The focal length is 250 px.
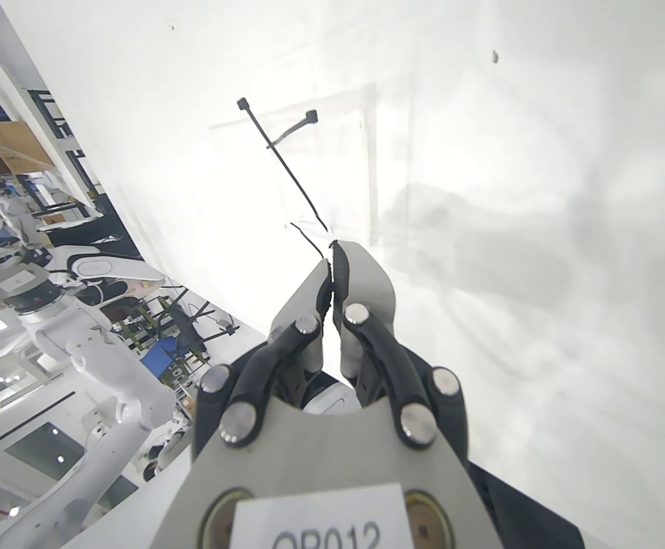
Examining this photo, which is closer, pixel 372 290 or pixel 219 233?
pixel 372 290

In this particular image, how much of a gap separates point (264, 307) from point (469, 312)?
255mm

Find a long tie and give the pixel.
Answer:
(283, 162)

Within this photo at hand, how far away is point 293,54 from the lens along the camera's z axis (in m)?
0.141

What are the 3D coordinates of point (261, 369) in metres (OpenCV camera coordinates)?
(-0.023, 0.032, 0.069)

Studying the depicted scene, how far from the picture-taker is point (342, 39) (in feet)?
0.401

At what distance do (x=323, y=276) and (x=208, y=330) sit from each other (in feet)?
12.048

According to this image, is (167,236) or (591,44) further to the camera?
(167,236)

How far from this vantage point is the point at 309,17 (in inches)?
4.97

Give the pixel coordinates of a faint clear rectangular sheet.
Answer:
(371, 155)

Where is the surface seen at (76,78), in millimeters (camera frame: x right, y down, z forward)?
(-409, -284, 354)

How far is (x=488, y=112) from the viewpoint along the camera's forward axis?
10.3 centimetres

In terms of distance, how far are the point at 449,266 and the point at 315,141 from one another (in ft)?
0.394

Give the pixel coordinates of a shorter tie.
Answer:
(293,128)

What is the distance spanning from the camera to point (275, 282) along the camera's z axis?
0.276m

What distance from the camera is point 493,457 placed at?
0.191 meters

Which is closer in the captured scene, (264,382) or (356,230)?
(264,382)

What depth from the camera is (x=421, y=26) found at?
10.2 centimetres

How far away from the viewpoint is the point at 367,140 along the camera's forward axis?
0.139m
